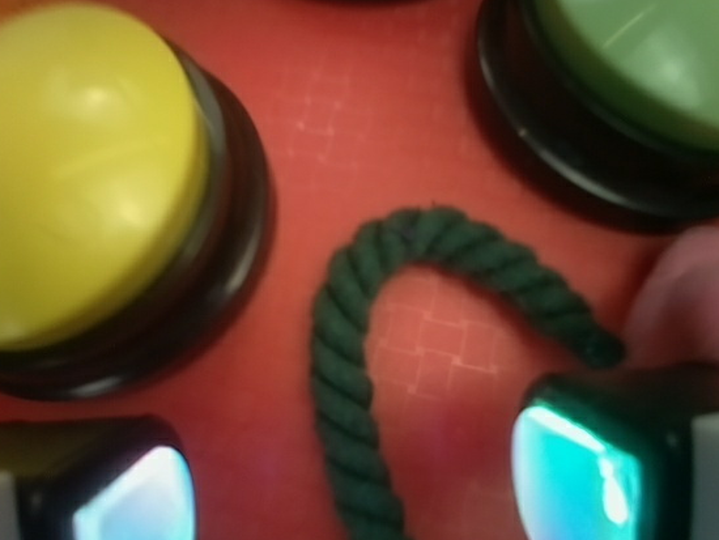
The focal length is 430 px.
Could you check which is nearer to the camera, pixel [660, 181] or pixel [320, 1]?

pixel [660, 181]

What is the distance between the camera and pixel [324, 179]?

0.112 m

If I'm looking through this camera, how far away is pixel [493, 273]?

0.101 m

Q: distance between pixel [493, 273] and pixel [660, 181]?

0.045 m

Looking at this photo, what's the depth of pixel [498, 66]?

0.108 m

